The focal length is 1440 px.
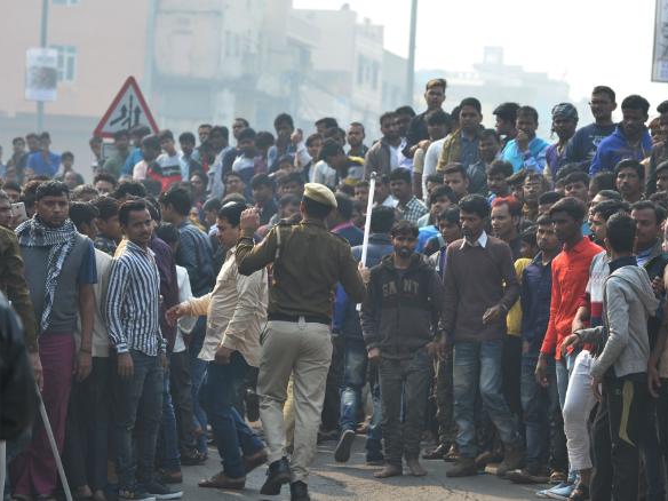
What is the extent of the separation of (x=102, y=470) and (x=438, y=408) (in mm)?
3396

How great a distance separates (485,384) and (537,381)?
0.54 m

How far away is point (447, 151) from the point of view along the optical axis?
52.0 feet

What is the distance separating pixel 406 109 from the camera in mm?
18437

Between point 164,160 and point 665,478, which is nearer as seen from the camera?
point 665,478

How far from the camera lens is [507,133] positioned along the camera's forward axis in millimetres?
16156

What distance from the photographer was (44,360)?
9.27 meters

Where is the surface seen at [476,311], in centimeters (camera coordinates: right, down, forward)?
(112, 48, 1128)

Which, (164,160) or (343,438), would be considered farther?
(164,160)

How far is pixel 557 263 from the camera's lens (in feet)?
34.1

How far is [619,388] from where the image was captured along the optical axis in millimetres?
8906

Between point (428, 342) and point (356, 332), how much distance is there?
39.1 inches

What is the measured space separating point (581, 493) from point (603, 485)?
874mm

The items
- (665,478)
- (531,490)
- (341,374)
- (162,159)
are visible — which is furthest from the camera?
(162,159)

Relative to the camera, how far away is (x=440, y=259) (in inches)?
471

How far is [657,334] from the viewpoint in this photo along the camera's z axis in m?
8.98

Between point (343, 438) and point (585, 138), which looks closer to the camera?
point (343, 438)

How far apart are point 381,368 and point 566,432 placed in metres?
2.00

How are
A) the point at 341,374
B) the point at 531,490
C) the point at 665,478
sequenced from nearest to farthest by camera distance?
the point at 665,478 < the point at 531,490 < the point at 341,374

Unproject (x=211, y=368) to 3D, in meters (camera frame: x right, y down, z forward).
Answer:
(-0.89, 0.86, 10.45)

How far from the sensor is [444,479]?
11.1m

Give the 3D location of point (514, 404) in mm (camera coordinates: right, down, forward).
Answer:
(1448, 1237, 11539)

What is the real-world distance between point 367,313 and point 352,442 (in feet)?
3.73
